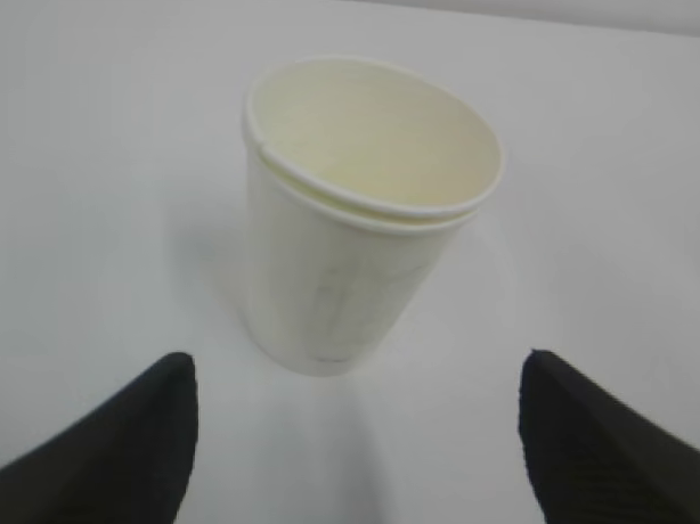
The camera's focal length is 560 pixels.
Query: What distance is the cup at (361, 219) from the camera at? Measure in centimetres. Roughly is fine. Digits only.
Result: 13
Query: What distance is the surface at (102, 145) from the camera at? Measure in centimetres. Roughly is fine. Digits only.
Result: 24
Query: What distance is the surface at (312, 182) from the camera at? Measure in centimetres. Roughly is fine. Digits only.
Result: 13
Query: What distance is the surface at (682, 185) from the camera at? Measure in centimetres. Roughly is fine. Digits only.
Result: 34
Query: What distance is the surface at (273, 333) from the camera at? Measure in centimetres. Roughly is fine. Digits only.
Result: 18
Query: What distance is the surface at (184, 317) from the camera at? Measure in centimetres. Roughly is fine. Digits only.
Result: 19
